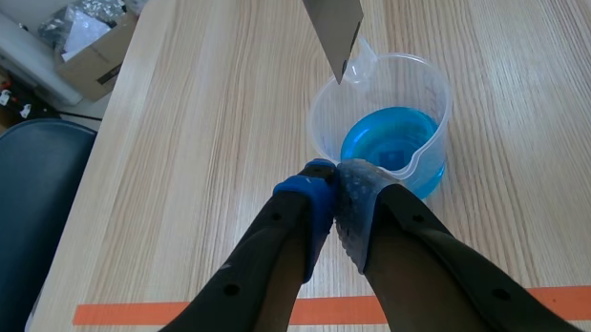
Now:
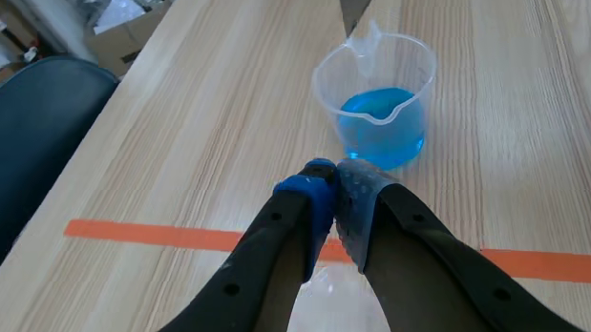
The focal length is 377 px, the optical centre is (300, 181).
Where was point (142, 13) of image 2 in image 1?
[108, 30]
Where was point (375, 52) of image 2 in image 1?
[372, 76]
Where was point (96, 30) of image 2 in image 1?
[65, 56]
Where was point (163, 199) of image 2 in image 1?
[169, 269]
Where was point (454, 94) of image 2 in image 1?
[466, 97]
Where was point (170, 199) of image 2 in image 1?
[176, 268]
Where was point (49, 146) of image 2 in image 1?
[37, 220]
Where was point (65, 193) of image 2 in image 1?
[65, 274]
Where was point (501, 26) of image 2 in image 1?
[503, 2]
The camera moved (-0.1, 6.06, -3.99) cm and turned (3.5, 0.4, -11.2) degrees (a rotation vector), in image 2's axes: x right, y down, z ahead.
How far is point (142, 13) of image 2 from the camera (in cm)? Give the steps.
Match in image 1: (108, 30)
Lens distortion: small
Corrected for the turn = (108, 30) rotated by (-3.5, -0.4, 11.2) degrees = (140, 22)
Disparity in y = 22 - 13 = 9 px, too small to triangulate
Depth ≈ 204.1 cm
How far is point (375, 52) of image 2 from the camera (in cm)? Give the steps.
Match in image 1: (372, 76)
Lens distortion: small
Corrected for the turn = (372, 76) rotated by (-3.5, -0.4, 11.2) degrees = (385, 116)
Disparity in y = 116 - 52 = 64 px
Pixels from centre = 116 - 181 = -65 px
Depth = (focal length * move down - pixels from centre * move ahead) / disparity = (377 * 6.06 - (-65) * (-3.99)) / 64 = (2284.62 - 259.35) / 64 = 2025.27 / 64 = 31.6 cm
